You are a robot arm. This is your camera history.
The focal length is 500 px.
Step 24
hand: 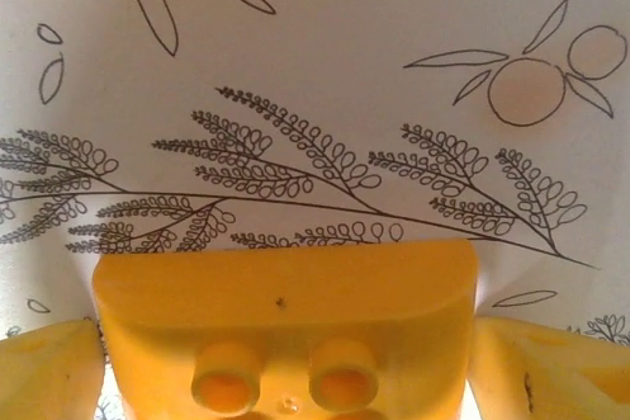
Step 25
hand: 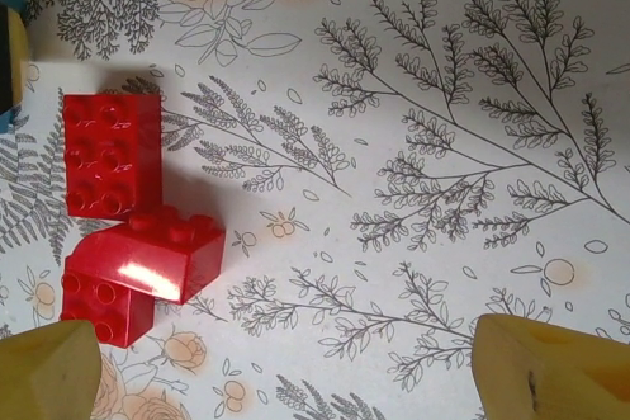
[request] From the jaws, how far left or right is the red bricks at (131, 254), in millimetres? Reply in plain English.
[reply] Roughly 53mm left.
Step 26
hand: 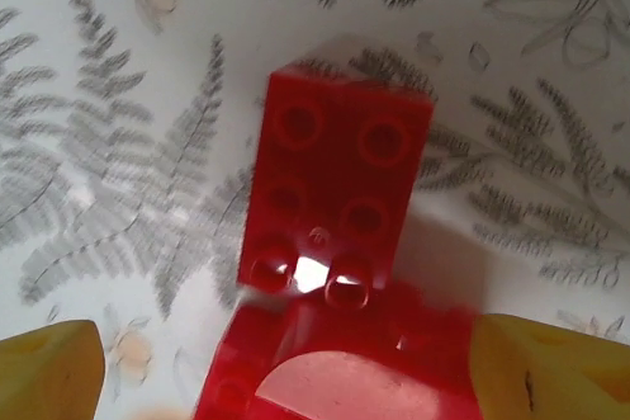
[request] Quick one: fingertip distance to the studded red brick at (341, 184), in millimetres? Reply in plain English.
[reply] roughly 31mm
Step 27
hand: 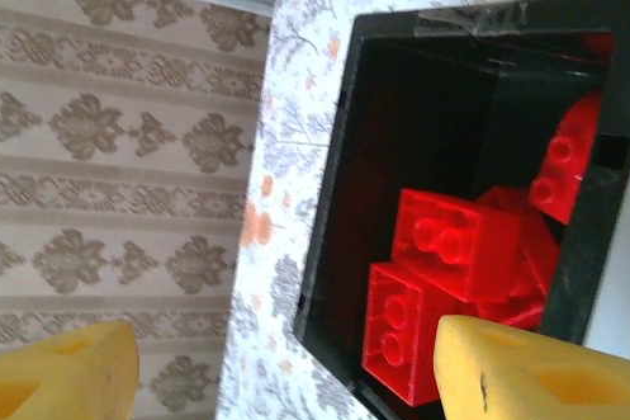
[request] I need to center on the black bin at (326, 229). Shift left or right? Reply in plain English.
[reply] Right!
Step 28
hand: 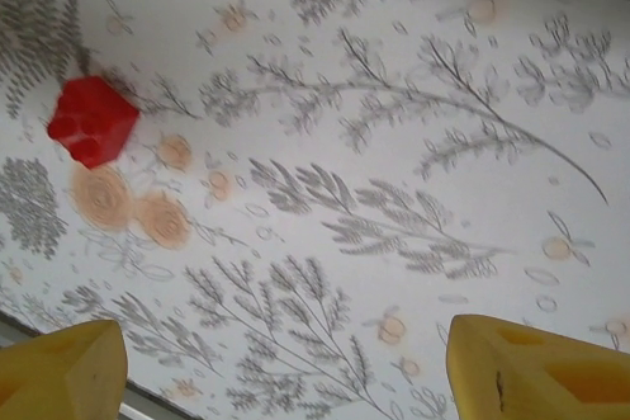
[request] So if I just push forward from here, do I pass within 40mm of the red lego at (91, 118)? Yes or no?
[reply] No.
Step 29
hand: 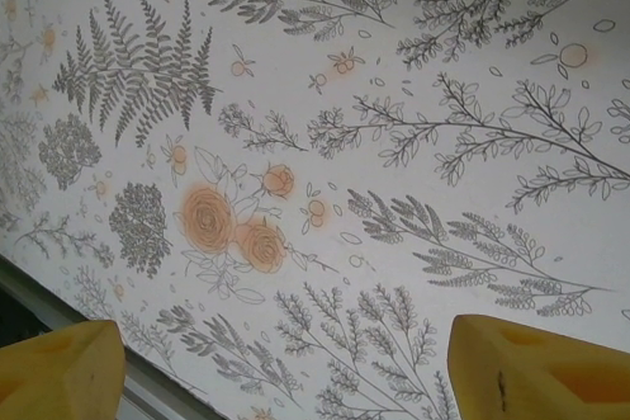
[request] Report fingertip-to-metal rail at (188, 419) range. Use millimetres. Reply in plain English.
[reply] About 256mm straight-line.
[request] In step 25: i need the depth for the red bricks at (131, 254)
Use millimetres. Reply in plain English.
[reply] Around 172mm.
